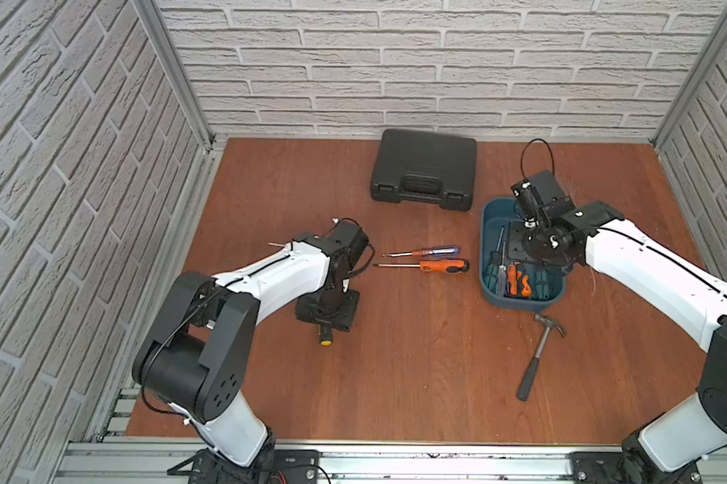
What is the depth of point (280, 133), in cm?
127.2
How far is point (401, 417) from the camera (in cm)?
81.6
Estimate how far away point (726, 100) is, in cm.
102.2
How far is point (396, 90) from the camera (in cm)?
115.4
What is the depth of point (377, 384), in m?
0.852
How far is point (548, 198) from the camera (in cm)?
68.9
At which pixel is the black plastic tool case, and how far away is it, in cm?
(399, 154), 116.4 cm
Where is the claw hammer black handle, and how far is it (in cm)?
(525, 388), 84.4 cm
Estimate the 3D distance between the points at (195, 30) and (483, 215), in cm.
73.6
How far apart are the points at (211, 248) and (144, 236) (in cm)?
13.5
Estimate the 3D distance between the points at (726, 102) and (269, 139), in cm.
107.6
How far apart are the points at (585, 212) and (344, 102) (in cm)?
72.4
